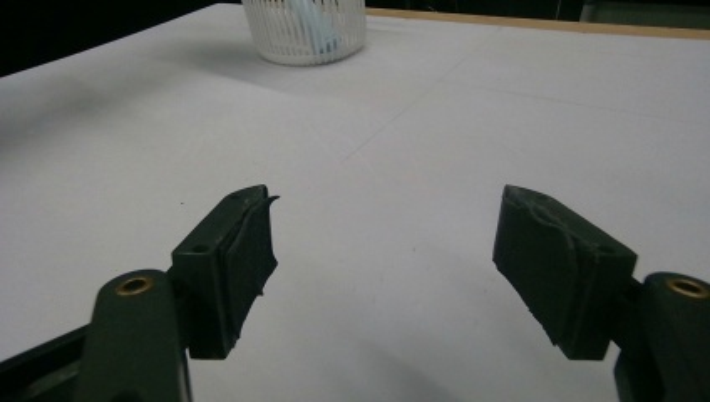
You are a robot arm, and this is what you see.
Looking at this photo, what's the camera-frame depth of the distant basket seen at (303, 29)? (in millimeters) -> about 334 millimeters
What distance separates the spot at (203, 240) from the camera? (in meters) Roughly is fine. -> about 0.07 meters
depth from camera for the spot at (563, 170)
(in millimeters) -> about 205 millimeters
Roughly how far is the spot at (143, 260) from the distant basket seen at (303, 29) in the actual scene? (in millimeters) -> about 247 millimeters
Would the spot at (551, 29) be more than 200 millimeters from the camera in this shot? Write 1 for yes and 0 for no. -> 1
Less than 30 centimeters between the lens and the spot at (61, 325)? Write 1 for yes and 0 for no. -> 1
